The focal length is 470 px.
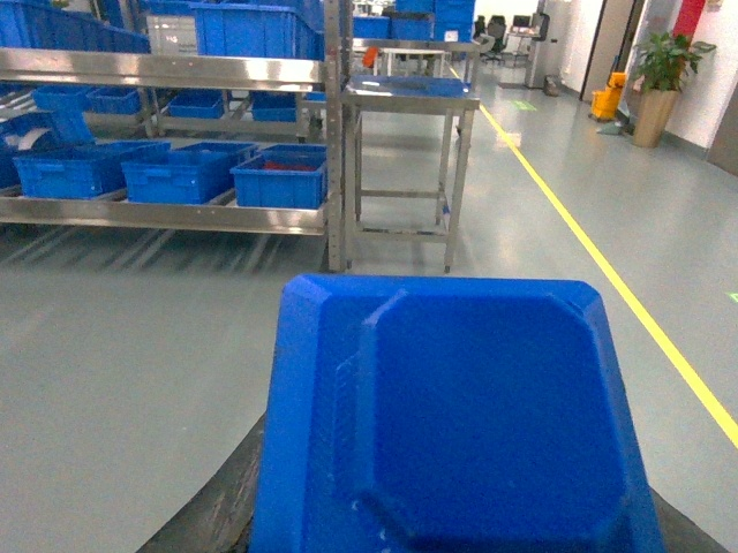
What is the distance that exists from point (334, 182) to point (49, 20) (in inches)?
45.68

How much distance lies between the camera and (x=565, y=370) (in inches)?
2.52

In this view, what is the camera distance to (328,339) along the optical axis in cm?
6.3

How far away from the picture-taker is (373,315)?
6.3 centimetres

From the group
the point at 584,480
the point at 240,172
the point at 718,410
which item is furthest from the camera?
the point at 240,172

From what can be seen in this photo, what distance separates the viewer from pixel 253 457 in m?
0.069

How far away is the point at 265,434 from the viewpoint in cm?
6.5

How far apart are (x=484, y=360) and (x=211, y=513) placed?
0.043 meters

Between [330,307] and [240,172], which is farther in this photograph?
[240,172]

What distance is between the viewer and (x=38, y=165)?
1.907m

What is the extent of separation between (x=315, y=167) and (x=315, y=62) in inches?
27.14

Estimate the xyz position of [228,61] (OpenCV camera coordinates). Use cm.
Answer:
(-51.3, -78.3, 158.5)

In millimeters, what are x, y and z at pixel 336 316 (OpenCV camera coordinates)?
(-6, 4, 65)

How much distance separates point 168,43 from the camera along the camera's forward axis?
216.4 centimetres

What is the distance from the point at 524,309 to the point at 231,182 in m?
2.343

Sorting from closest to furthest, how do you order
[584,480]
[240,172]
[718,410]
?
[584,480]
[718,410]
[240,172]

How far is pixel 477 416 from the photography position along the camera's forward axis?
6.3cm

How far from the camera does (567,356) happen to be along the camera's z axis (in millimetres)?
64

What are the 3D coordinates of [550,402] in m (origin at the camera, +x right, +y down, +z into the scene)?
(0.023, 0.015, 0.063)

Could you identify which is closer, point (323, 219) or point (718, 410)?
point (718, 410)

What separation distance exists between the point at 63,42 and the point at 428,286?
225.1 centimetres

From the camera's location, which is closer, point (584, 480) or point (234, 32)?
point (584, 480)

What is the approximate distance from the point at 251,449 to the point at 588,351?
0.051m
